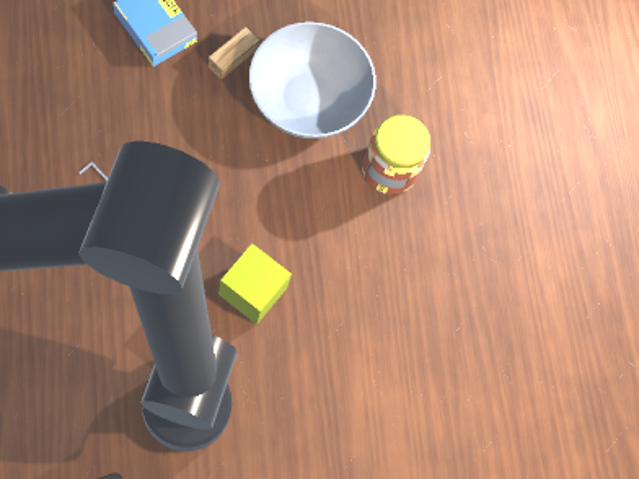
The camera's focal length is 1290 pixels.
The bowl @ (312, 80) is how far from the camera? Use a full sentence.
The image puts the bowl @ (312, 80) at a depth of 5.4 ft.
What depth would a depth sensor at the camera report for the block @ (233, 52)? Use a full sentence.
The image puts the block @ (233, 52) at a depth of 5.3 ft.
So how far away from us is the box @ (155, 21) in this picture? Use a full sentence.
From the look of it, the box @ (155, 21) is 5.3 ft from the camera.
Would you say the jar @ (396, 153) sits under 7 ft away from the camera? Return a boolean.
True
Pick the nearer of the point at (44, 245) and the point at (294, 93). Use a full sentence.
Weighing the point at (44, 245) against the point at (294, 93) for camera distance, the nearer is the point at (44, 245).
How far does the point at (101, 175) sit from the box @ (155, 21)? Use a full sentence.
In the real scene, the box @ (155, 21) and the point at (101, 175) are separated by 0.7 ft, point to point.
